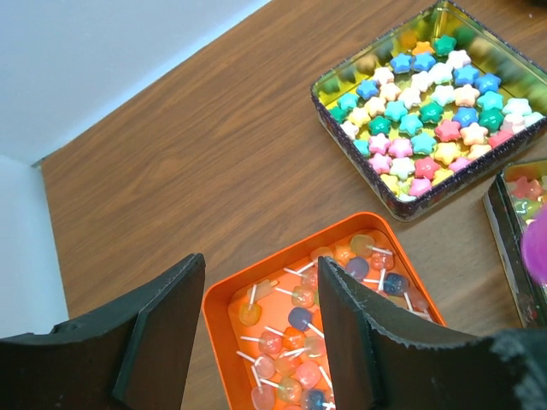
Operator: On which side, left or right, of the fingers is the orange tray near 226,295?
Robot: That's left.
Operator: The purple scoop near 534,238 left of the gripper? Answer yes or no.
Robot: no
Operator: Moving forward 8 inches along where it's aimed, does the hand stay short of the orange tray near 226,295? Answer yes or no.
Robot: no
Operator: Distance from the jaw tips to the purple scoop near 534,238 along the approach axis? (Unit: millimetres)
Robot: 13 millimetres from the fingertips.
